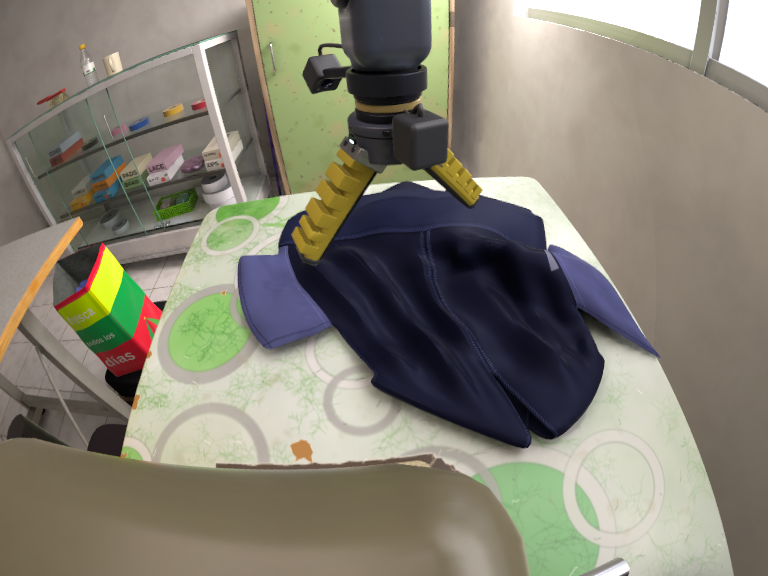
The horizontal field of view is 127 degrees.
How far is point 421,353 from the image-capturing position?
0.976ft

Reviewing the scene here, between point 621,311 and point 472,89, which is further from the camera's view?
point 472,89

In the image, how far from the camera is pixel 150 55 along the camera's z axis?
139.6cm

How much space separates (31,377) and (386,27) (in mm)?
2167

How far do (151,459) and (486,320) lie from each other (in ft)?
1.137

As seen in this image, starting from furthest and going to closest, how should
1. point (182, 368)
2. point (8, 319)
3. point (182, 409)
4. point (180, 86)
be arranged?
1. point (180, 86)
2. point (8, 319)
3. point (182, 368)
4. point (182, 409)

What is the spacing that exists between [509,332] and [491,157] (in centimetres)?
134.5

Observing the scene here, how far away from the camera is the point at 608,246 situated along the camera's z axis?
72.7 centimetres

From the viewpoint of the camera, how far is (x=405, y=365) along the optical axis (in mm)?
284

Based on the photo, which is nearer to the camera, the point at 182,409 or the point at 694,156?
the point at 182,409

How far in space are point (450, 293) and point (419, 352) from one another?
0.271ft

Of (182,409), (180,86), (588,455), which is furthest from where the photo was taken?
(180,86)

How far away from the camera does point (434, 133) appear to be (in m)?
0.159

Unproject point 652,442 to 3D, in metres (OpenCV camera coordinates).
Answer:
(0.242, 0.139, 0.225)

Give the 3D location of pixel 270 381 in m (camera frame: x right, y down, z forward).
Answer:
(-0.104, 0.086, 0.300)

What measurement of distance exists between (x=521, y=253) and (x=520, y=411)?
0.154m

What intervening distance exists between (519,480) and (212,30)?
223.7 centimetres

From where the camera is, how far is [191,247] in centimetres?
44.8

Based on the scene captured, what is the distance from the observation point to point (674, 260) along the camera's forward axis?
0.506 metres

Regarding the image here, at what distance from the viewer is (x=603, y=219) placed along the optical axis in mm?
732

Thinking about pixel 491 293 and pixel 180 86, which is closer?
pixel 491 293

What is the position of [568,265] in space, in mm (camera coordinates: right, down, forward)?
(187, -23, 317)

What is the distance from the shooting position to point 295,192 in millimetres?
1592
